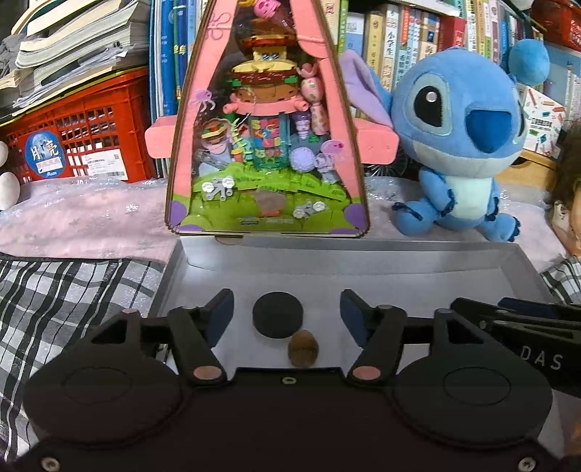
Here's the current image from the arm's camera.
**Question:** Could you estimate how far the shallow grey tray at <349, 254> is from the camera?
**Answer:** 19.2 cm.

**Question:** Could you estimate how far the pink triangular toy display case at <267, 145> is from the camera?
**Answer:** 20.6 cm.

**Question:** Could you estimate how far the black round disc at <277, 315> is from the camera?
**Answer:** 16.9 cm.

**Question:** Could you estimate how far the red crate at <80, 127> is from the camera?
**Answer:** 24.4 cm.

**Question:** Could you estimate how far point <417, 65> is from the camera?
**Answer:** 18.9 cm.

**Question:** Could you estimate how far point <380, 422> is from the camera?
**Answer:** 4.2 cm.

